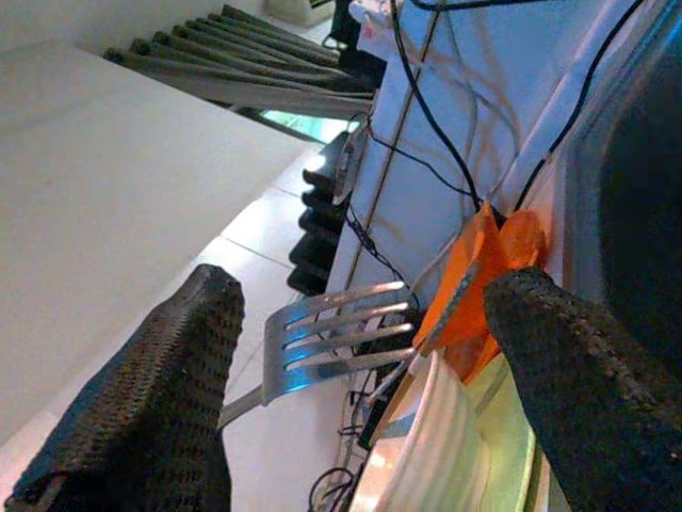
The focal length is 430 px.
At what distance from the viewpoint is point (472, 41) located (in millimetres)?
480

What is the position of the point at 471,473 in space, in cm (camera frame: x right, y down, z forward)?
(7.6, 13.2, 24.6)

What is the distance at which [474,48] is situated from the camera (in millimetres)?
484

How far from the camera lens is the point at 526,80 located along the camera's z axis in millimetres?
486

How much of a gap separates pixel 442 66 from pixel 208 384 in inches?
20.11

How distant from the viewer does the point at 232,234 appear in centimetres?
108.3

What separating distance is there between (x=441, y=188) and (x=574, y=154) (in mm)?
201

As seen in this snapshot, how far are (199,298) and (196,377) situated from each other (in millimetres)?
16

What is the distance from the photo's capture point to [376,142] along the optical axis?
58.3 cm

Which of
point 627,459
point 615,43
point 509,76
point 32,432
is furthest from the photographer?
point 32,432

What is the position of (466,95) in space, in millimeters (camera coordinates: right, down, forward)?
(152, -187, 517)

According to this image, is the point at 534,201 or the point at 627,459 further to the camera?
the point at 534,201

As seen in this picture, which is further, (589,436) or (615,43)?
(615,43)

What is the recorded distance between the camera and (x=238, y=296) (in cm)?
9.5

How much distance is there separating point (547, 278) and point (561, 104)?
466mm

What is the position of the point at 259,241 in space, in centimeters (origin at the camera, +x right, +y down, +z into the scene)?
(-21.2, -1.7, 108.2)

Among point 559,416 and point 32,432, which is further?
point 32,432

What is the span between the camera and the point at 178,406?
0.214 feet

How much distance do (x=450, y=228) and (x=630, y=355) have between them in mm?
587

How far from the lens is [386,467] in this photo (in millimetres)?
344

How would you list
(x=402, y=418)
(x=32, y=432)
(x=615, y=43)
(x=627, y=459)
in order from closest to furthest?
1. (x=627, y=459)
2. (x=402, y=418)
3. (x=615, y=43)
4. (x=32, y=432)

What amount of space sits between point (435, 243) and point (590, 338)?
0.616 m

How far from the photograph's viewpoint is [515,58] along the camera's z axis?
0.476 metres
